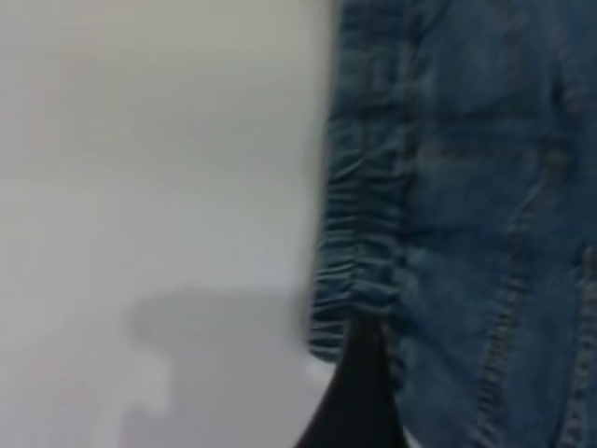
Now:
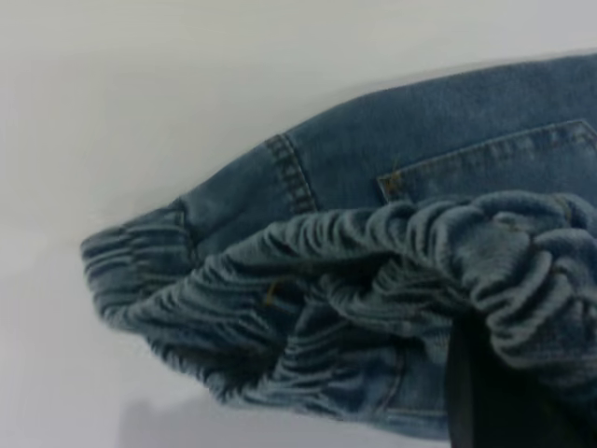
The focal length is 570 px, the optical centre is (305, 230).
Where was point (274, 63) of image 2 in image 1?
out of view
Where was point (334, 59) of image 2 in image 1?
out of view
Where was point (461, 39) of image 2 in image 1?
out of view
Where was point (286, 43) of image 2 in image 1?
out of view
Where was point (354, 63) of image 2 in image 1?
out of view
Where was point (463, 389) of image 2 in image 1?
on the gripper
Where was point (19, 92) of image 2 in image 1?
out of view
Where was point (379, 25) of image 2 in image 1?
out of view
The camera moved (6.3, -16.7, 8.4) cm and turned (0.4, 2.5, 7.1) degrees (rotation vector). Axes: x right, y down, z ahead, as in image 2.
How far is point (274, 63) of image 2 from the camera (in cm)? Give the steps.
In image 1: out of view, so can't triangulate
Depth by eye ≈ 27.9 cm
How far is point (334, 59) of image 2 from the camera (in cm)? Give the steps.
In image 1: out of view, so can't triangulate
Depth by eye ≈ 28.4 cm
